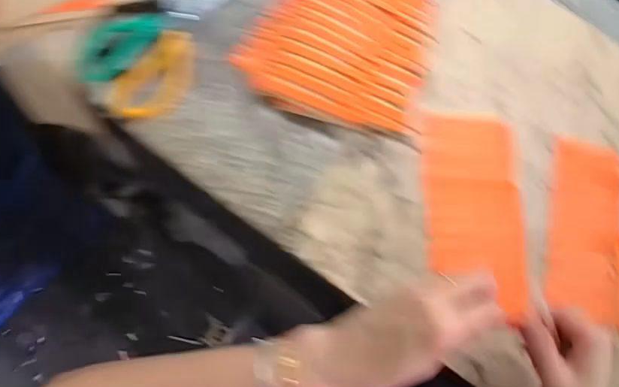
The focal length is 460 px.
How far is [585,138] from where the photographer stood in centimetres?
42.2

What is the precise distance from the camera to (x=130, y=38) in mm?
441

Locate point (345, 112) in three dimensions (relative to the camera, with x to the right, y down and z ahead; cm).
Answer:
(3.3, -7.2, 41.8)

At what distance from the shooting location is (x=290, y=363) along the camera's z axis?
288mm

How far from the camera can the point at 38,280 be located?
0.982m

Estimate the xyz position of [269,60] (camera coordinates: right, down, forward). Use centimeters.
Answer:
(-3.7, -12.8, 43.3)

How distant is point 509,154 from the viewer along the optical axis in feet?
1.367

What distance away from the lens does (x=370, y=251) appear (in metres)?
0.395

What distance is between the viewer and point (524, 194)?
40.2cm

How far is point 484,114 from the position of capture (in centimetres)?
42.9

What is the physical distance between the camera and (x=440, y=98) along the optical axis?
0.430m

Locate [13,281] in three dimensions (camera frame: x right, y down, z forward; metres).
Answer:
(-0.682, 0.238, 0.925)
